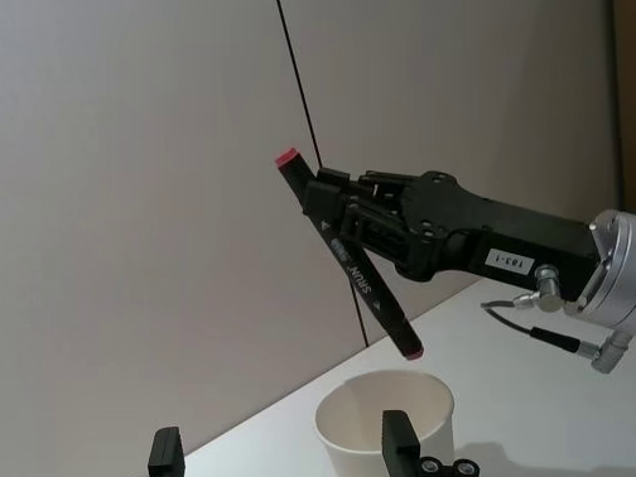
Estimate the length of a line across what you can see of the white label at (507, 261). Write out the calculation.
True span: about 2.1 cm
Endpoints: (487, 256), (530, 267)
Span in pixels = sqrt((530 - 487)^2 + (267 - 256)^2) = 44 px
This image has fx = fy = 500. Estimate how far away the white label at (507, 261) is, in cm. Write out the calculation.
Depth = focal length * true span / span in pixels = 500 * 2.1 / 44 = 23.9 cm
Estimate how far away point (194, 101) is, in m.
0.481
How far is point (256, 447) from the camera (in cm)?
49.8
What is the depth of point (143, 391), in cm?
49.2
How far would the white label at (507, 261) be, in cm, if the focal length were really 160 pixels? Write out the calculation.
Depth = focal length * true span / span in pixels = 160 * 2.1 / 44 = 7.6 cm
